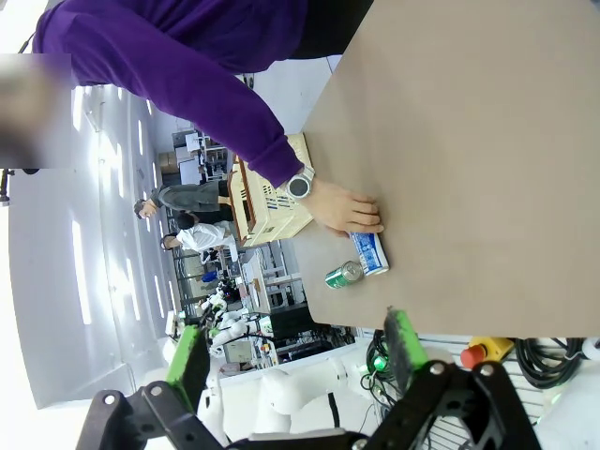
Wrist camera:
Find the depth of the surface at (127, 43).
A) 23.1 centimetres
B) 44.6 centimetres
B
